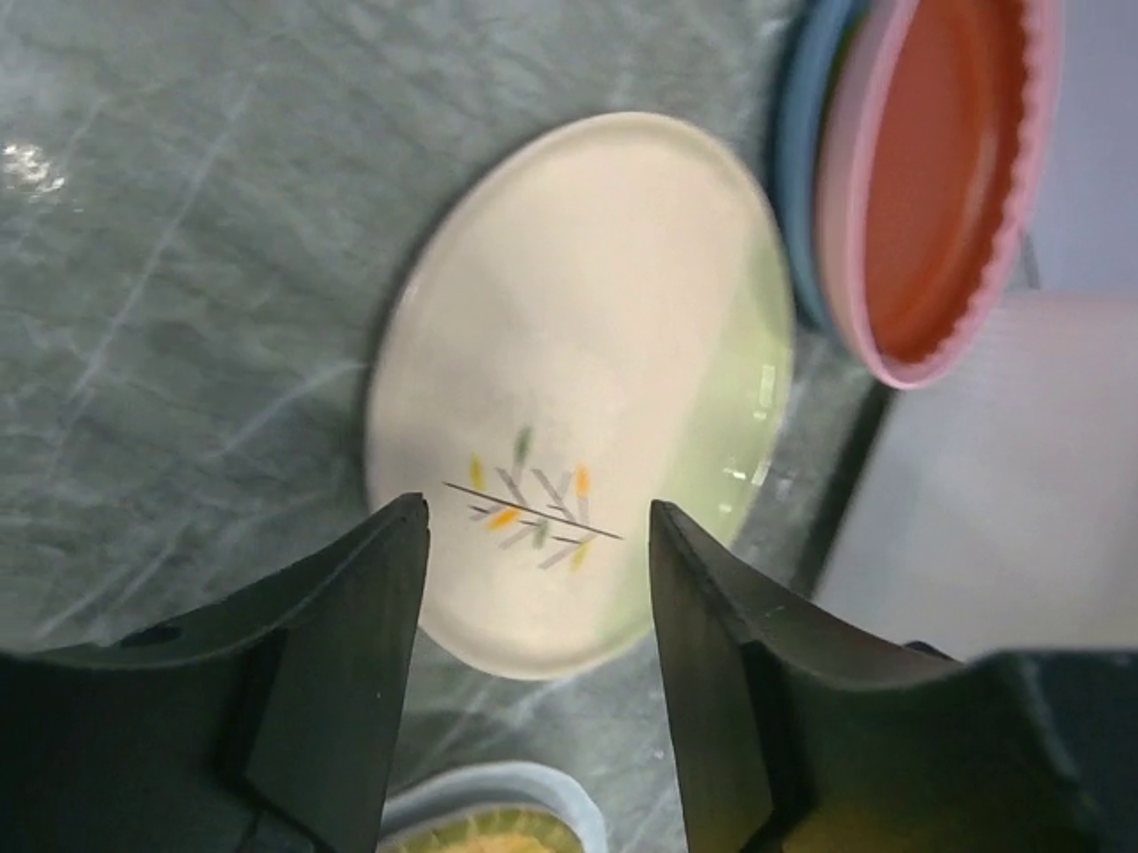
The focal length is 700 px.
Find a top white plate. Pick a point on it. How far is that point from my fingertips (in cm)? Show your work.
Where the fingertips would meet: pixel (538, 513), depth ≈ 14.9 cm
Top white plate: pixel (587, 347), depth ≈ 25.0 cm
Ahead = object depth - fingertip depth = 25.0 - 14.9 = 10.1 cm
Right of the fingertips ≈ 1.4 cm
Down from the fingertips ≈ -4.8 cm
Total distance = √(ahead² + right² + down²) = √(10.1² + 1.4² + (-4.8)²) = 11.3 cm
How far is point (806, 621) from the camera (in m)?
0.083
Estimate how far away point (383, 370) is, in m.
0.201
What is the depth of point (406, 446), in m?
0.214
